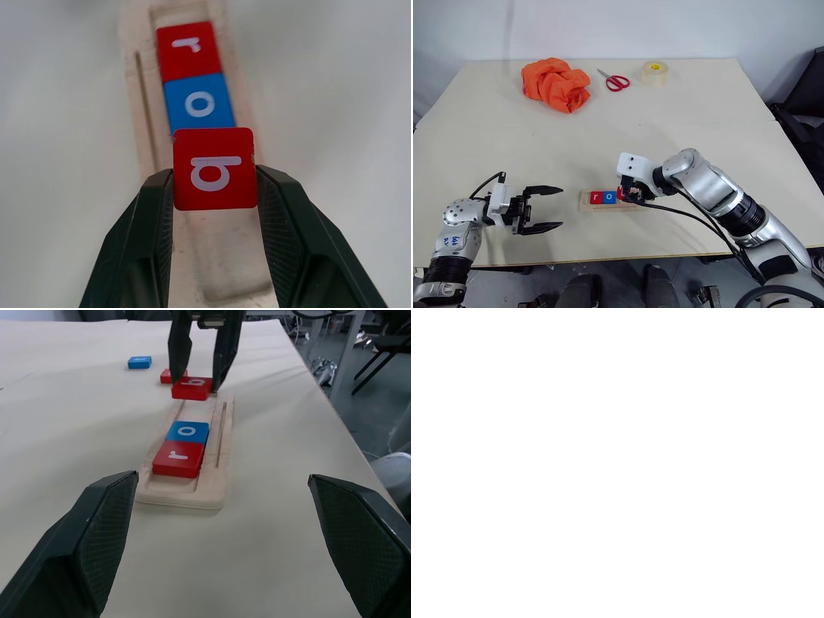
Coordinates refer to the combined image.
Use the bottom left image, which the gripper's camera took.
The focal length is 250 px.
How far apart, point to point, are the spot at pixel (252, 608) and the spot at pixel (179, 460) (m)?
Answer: It comes to 0.094 metres.
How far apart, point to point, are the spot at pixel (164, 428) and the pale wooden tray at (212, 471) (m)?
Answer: It comes to 0.067 metres.
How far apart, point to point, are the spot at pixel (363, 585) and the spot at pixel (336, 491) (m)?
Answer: It comes to 0.029 metres.
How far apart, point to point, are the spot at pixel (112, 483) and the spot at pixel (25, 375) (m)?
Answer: It comes to 0.379 metres.
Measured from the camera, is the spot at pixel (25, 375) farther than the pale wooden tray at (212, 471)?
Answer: Yep.
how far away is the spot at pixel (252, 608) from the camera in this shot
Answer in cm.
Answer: 10.0 centimetres from the camera.
